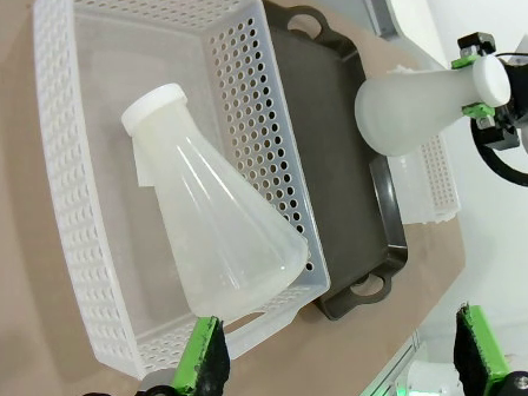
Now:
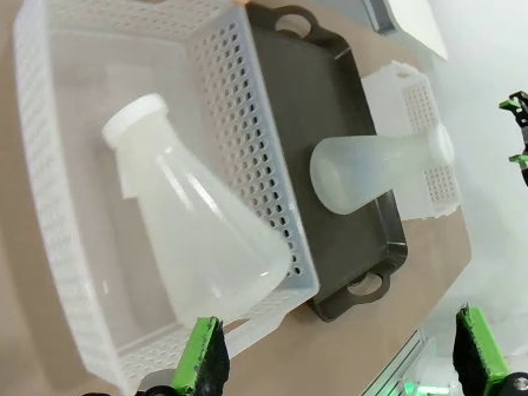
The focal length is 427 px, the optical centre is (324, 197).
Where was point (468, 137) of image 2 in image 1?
[464, 145]
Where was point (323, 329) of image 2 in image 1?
[328, 328]
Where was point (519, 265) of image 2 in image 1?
[511, 274]
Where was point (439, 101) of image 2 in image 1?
hidden
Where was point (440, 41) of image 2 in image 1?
[440, 49]
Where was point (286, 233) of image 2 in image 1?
[300, 229]
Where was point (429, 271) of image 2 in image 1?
[427, 275]
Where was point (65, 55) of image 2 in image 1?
[84, 40]
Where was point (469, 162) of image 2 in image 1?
[465, 170]
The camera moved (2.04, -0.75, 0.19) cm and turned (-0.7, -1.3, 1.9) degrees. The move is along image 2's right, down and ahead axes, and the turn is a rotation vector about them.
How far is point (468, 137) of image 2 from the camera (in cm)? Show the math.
In image 1: (464, 145)
Lens distortion: too large to triangulate
Estimated depth ≈ 171.8 cm
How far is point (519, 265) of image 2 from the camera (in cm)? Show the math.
In image 1: (511, 274)
Lens distortion: too large to triangulate
Estimated depth ≈ 167.8 cm
